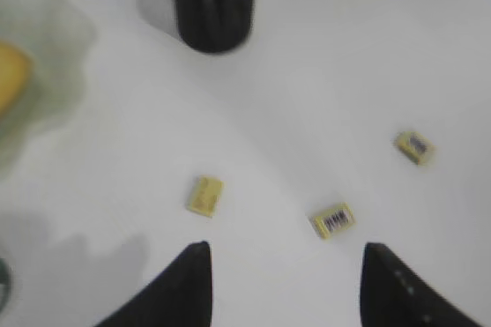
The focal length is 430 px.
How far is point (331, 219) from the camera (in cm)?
37.6
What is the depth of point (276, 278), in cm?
36.3
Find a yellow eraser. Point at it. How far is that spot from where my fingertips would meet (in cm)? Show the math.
Where the fingertips would meet: pixel (285, 271), depth ~ 12.0 cm
Yellow eraser: pixel (207, 191), depth ~ 37.1 cm
Forward = object depth - fingertip depth = 37.1 - 12.0 = 25.1 cm
Right of the fingertips ~ -6.2 cm
Down from the fingertips ~ -0.3 cm
Straight-line distance = sqrt(forward**2 + right**2 + down**2) = sqrt(25.1**2 + (-6.2)**2 + (-0.3)**2) = 25.9 cm
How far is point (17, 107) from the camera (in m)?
0.390
